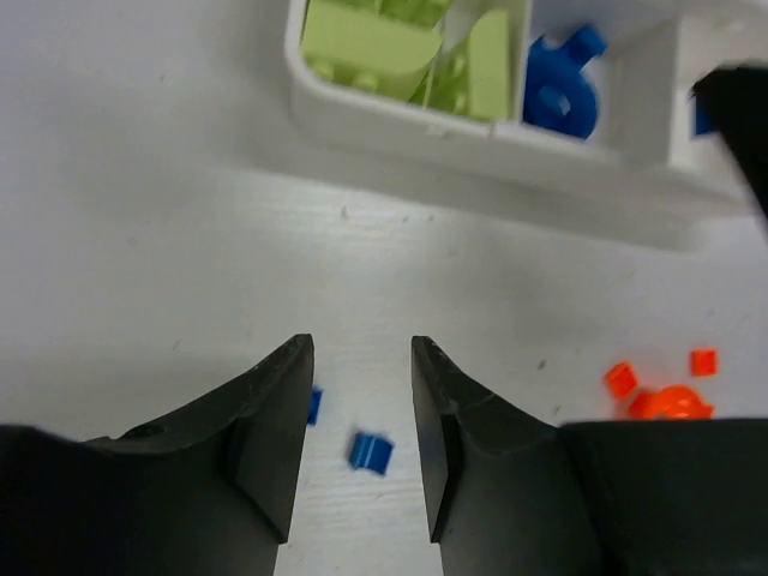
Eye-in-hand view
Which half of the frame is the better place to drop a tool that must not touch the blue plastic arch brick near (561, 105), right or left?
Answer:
left
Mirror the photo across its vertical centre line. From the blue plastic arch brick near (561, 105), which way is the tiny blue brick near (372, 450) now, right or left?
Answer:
right
